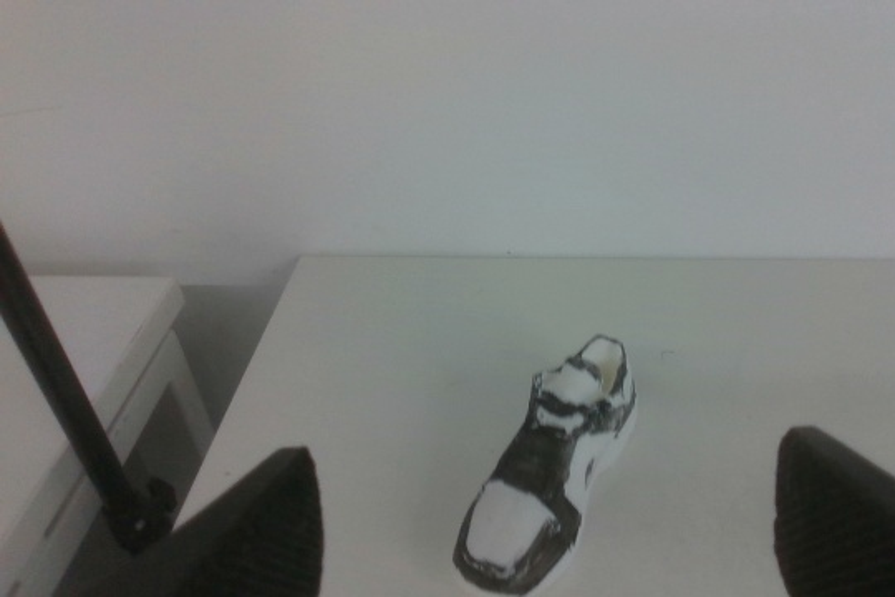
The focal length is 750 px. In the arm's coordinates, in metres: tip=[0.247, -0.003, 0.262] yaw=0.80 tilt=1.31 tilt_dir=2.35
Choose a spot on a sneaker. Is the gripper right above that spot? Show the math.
Sneaker: at (552, 463)
Spot straight below the gripper: below the picture
Offset right in the picture ≈ 0.015 m
Offset up in the picture ≈ 0.175 m
Picture right, in the arm's axes = (cos(yaw), sin(yaw)) = (cos(0.80), sin(0.80)) = (0.697, 0.717)
Picture up, in the arm's axes = (-sin(yaw), cos(yaw)) = (-0.717, 0.697)
Move = offset right × picture right + offset up × picture up = 0.015 × (0.697, 0.717) + 0.175 × (-0.717, 0.697) = (-0.115, 0.133) m
New position = tip + move = (0.247, -0.003) + (-0.115, 0.133) = (0.132, 0.130) m
Distance to move = √((-0.115)² + 0.133²) = 0.176 m
Lined up (within 0.02 m)? 0.176 ≥ 0.02, so no
